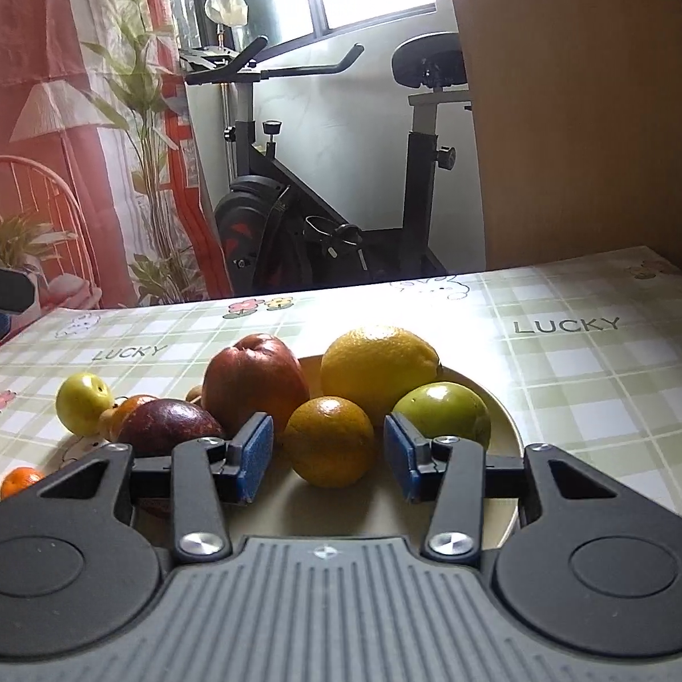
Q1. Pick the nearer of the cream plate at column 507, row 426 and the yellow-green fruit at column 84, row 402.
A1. cream plate

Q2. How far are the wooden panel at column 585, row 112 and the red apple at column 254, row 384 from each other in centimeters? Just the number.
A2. 47.8

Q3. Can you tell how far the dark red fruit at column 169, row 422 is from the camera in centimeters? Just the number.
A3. 17.8

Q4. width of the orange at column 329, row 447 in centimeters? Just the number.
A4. 4.2

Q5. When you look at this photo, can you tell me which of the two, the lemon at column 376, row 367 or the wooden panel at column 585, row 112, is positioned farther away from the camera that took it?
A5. wooden panel

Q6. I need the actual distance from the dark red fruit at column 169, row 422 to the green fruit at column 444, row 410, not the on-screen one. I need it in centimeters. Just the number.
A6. 12.1

